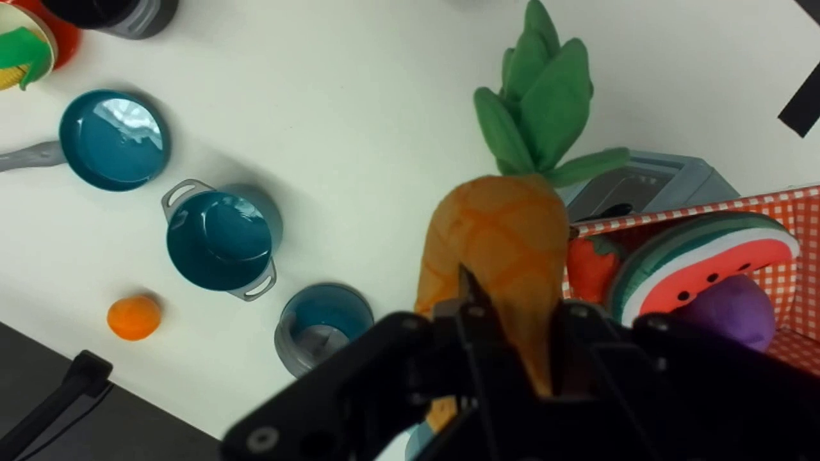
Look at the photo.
Starting at the plushie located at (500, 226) and applying the offset to the orange toy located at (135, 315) twice, on which side of the orange toy do you land, left or right?
Answer: left
Pulling the orange toy to centre it in the picture: is the trailing edge its right or left side?
Answer: left
For an observer way out past the plushie and the orange toy, facing the camera, which would be the background object, the plushie or the orange toy?
Answer: the plushie
